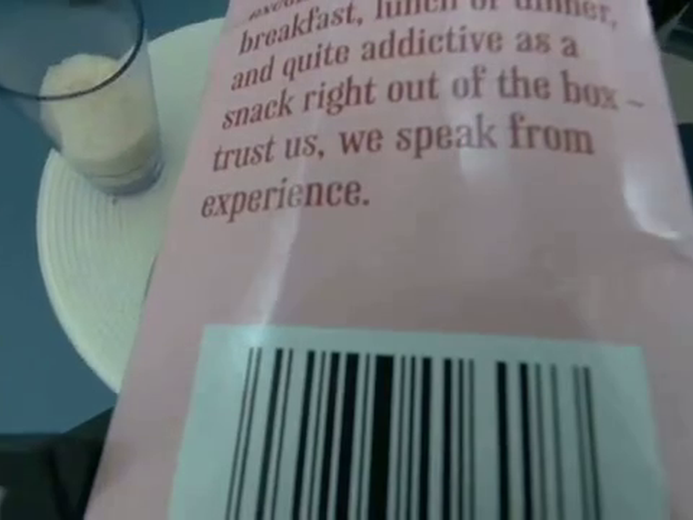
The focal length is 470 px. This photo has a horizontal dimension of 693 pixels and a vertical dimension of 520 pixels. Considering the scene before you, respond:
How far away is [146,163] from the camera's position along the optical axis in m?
0.32

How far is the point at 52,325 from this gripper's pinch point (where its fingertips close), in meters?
0.30

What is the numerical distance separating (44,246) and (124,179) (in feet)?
0.27

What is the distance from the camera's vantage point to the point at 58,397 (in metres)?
0.30

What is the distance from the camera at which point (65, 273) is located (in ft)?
1.07

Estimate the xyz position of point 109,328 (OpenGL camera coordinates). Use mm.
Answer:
(-169, -49, -323)

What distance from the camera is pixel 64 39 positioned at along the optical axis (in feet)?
0.84

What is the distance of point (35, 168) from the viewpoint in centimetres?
34.3

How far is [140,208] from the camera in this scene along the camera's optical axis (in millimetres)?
351

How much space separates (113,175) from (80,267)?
0.259 ft

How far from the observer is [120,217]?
13.60 inches

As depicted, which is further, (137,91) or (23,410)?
(23,410)

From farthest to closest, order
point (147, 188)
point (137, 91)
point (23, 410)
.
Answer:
point (147, 188), point (23, 410), point (137, 91)

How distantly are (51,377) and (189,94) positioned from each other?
0.766ft

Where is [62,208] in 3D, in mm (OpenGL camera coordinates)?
(-211, 38, -337)

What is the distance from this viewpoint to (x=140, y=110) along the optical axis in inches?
10.22

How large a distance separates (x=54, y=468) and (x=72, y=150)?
0.27 meters

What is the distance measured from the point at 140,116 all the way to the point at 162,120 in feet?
0.33

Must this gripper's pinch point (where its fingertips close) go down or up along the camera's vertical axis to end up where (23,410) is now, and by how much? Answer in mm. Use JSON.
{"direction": "down", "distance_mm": 80}

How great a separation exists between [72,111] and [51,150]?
5.51 inches

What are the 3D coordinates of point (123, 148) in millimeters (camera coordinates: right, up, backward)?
(-135, 68, -277)

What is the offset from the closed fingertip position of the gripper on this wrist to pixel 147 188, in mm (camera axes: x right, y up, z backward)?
(-157, 75, -241)

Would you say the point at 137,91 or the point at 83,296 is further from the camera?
the point at 83,296

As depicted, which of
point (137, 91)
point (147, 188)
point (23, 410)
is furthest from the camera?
point (147, 188)

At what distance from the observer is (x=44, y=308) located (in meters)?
0.32
